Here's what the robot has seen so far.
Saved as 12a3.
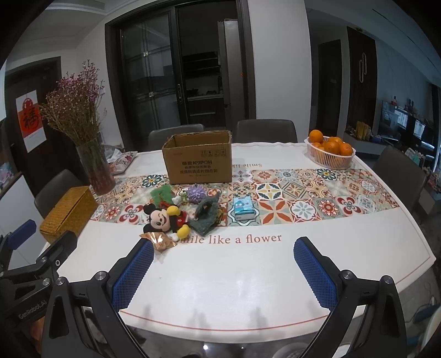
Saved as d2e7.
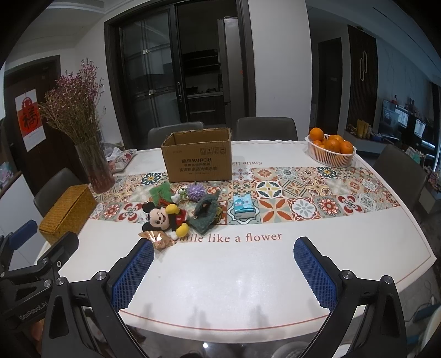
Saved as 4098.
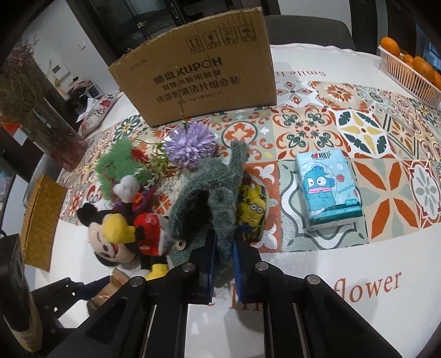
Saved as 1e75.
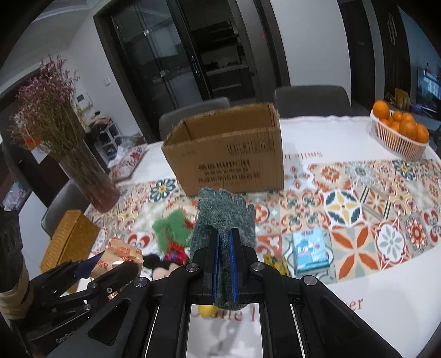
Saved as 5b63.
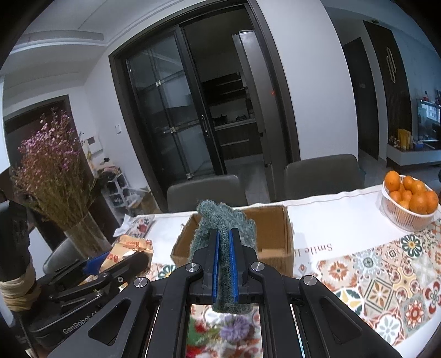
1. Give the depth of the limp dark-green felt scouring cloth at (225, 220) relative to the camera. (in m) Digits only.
0.137
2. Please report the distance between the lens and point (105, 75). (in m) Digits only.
1.211
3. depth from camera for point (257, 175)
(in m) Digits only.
2.669
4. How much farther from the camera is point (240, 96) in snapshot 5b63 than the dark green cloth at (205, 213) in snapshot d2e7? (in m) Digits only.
2.686
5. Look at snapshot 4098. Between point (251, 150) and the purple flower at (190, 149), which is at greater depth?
point (251, 150)
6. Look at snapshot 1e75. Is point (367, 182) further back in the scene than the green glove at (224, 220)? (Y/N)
Y
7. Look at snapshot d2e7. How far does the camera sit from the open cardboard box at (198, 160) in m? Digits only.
0.561
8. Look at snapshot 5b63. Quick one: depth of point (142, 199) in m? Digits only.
1.708
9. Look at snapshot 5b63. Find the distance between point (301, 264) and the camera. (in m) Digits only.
0.367
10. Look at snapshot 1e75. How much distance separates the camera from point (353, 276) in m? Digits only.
0.187
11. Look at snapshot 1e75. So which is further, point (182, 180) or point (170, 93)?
point (170, 93)
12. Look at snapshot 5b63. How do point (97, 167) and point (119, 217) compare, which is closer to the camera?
point (97, 167)
